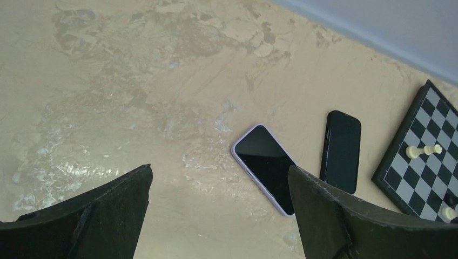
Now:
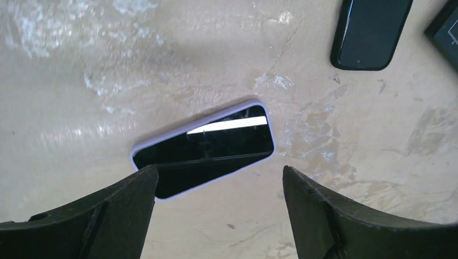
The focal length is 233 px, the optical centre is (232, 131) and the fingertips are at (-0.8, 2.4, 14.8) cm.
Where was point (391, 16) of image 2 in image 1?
[350, 163]
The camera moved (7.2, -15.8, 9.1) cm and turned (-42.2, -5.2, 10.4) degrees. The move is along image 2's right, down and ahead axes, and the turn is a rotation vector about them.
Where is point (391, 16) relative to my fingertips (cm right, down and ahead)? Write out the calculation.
Same point in image 1: (350, 163)
Lens distortion: small
With the camera's turn undone = (350, 163) rotated by (42.2, 5.2, -10.4) degrees = (399, -67)
Shift in y = -67 - 16 = -83 px
Pixels from centre = -67 - 131 = -198 px
Depth = (focal length * move down - pixels from centre * move ahead) / shift = (233 * (-15.8) - (-198) * 9.1) / (-83) = (-3681.4 - (-1801.8)) / (-83) = -1879.6 / (-83) = 22.6 cm
Right of the camera ~ 15.6 cm
Down from the camera ~ -11.3 cm
From the fingertips = (right, down, depth) - fingertips = (15.6, -11.3, 22.6) - (-0.8, 2.4, 14.8) = (16.4, -13.7, 7.8) cm
Between the fingers? no
